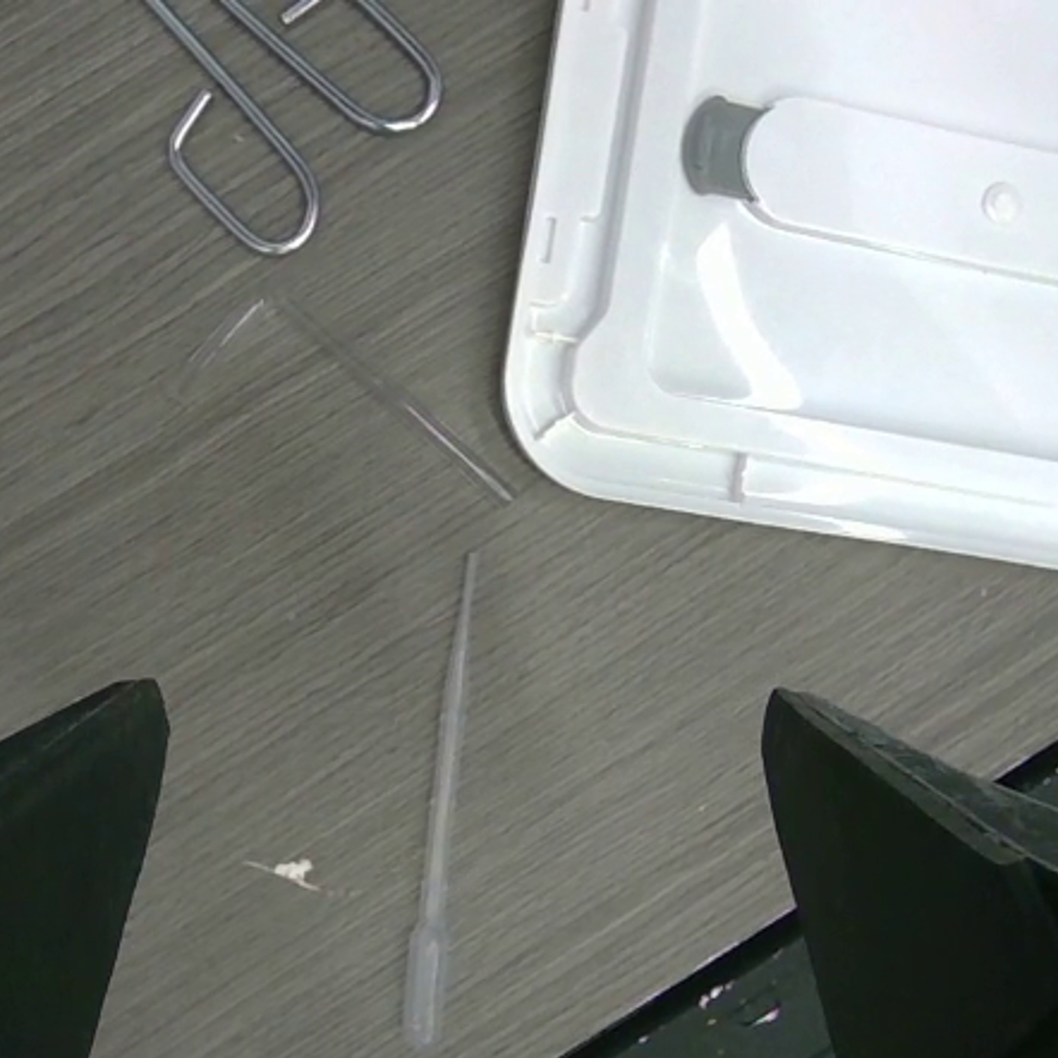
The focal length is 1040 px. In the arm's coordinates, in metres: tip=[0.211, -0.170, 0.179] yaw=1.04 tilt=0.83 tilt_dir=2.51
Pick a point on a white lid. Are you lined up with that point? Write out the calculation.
White lid: at (989, 269)
Where the gripper would land if it went straight down: (406, 610)
Offset right in the image ≈ 0.182 m
Offset up in the image ≈ 0.106 m
Image right, in the arm's axes = (cos(yaw), sin(yaw)) = (cos(1.04), sin(1.04)) = (0.506, 0.862)
Image up, in the arm's axes = (-sin(yaw), cos(yaw)) = (-0.862, 0.506)
Move = offset right × image right + offset up × image up = 0.182 × (0.506, 0.862) + 0.106 × (-0.862, 0.506) = (0.001, 0.211) m
New position = tip + move = (0.211, -0.170) + (0.001, 0.211) = (0.212, 0.041) m
Length of the move = √(0.001² + 0.211²) = 0.211 m
Lined up (within 0.02 m)? 0.211 ≥ 0.02, so no
